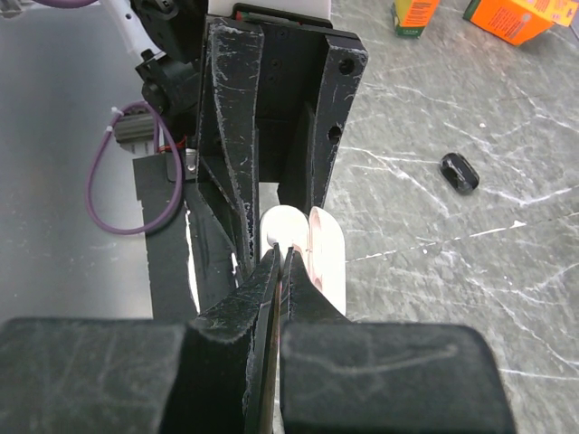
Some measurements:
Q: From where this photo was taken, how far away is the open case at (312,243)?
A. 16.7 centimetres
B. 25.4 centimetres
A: A
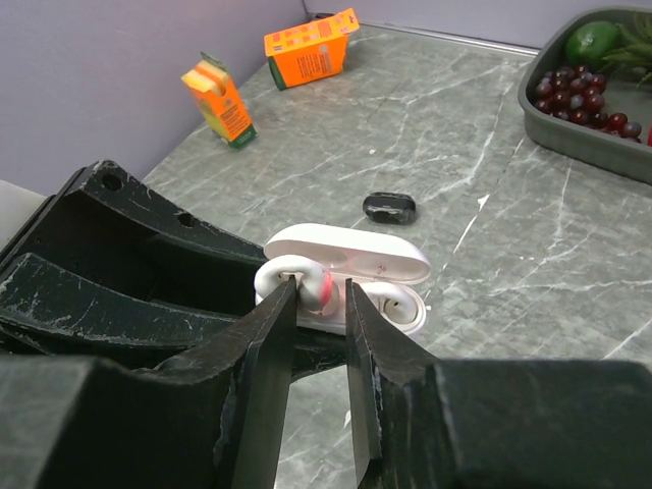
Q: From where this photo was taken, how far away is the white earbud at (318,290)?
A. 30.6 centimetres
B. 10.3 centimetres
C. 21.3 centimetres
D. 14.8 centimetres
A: D
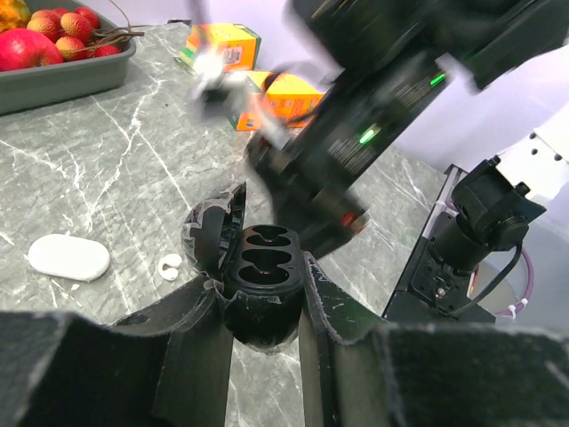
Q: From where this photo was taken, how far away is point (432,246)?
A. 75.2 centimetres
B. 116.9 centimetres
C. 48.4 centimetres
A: C
